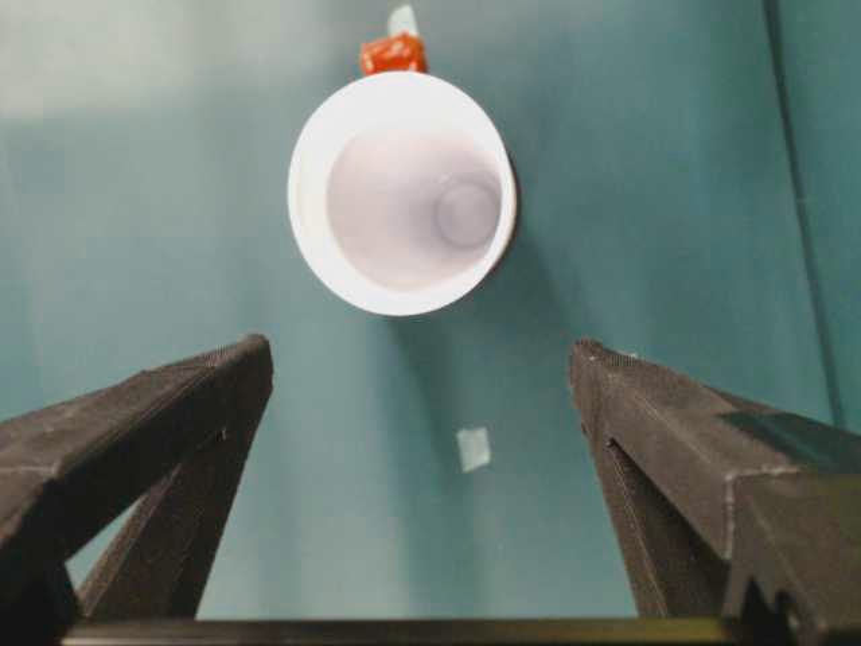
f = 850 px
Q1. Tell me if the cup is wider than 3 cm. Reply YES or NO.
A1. YES

